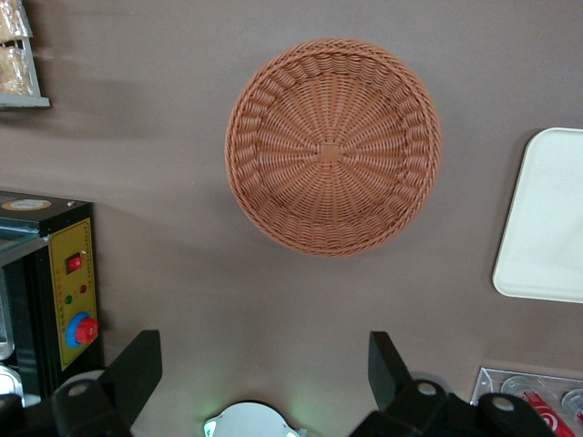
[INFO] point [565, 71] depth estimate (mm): 480
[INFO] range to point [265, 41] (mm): 497
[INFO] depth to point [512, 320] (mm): 593
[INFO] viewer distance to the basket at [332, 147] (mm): 524
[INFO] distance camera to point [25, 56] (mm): 500
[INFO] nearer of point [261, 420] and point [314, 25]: point [314, 25]
